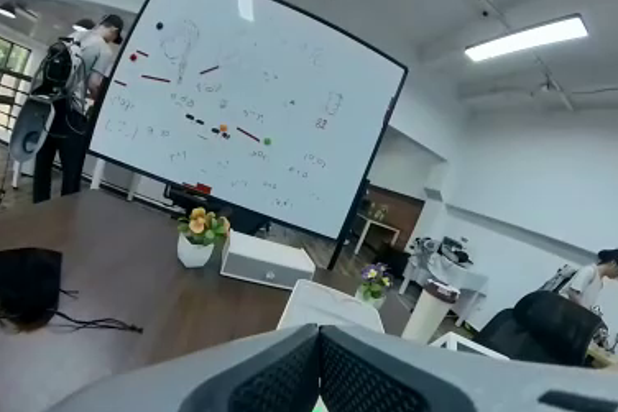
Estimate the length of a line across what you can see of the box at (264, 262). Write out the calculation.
True span ≈ 23.7 cm
Opposite edges: (224, 252), (312, 274)
Apparent span = √((312 - 224)² + (274 - 252)²) = 91 px
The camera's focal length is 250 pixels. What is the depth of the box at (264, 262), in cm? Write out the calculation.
Distance from the camera = focal length · true span / apparent span = 250 · 23.7 / 91 = 65.1 cm
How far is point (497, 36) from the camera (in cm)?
163.4
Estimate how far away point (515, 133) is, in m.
2.831
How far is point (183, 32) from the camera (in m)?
0.808
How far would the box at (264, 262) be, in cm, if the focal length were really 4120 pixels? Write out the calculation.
Distance from the camera = focal length · true span / apparent span = 4120 · 23.7 / 91 = 1073.0 cm
